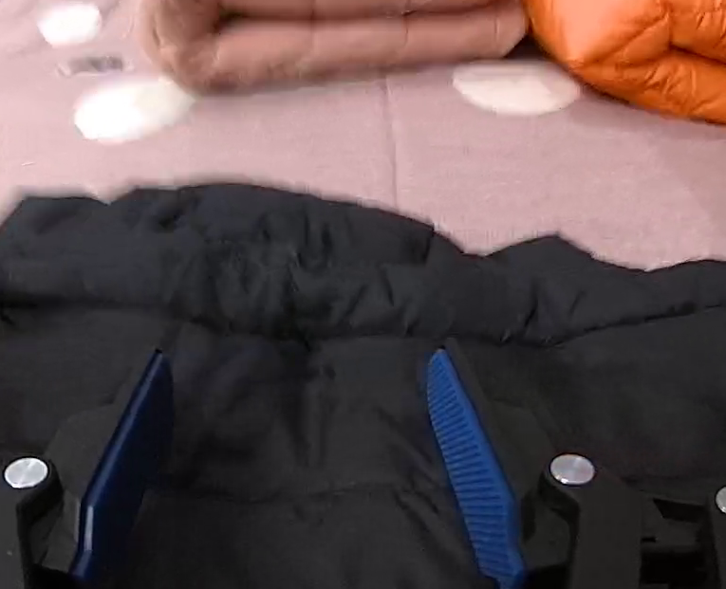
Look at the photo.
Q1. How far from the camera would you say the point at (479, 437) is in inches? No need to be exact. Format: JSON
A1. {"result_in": 4}

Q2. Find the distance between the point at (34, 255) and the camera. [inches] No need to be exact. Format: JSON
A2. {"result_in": 7}

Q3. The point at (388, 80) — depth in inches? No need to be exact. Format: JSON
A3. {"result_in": 12}

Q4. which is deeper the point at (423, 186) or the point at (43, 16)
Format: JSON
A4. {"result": "point at (43, 16)"}

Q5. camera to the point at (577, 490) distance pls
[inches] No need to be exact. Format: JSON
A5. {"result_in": 3}

